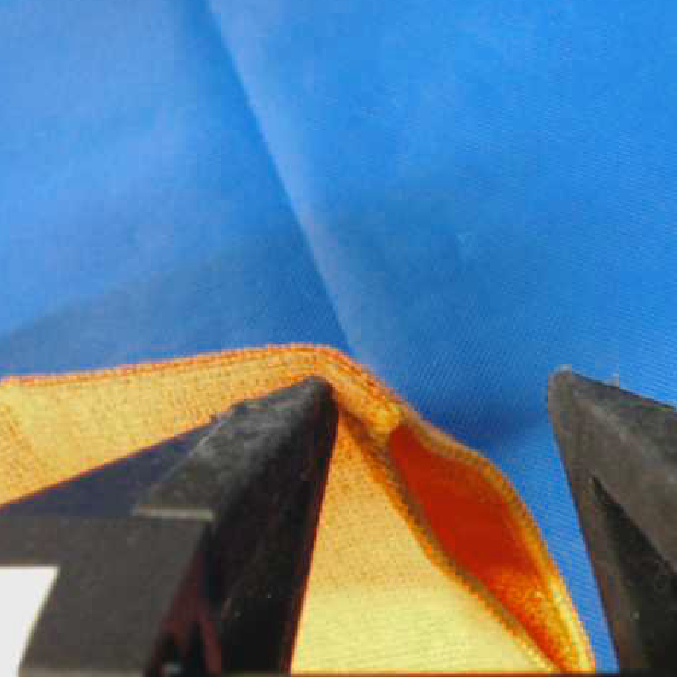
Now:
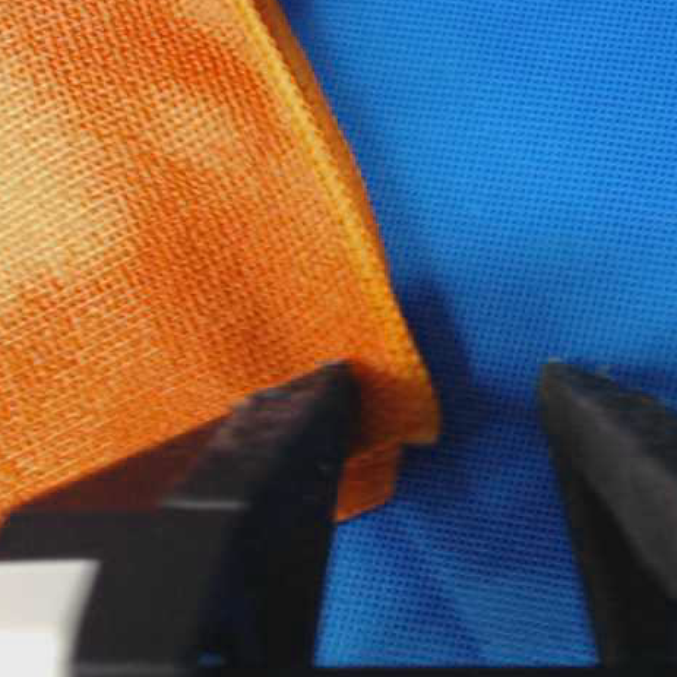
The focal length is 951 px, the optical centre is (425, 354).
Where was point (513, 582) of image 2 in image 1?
out of view
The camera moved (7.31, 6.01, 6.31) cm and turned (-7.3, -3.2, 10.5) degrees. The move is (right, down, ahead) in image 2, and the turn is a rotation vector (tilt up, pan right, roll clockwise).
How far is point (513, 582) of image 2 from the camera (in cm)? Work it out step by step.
Match in image 1: out of view, so can't triangulate
Depth by eye ~ 16.6 cm
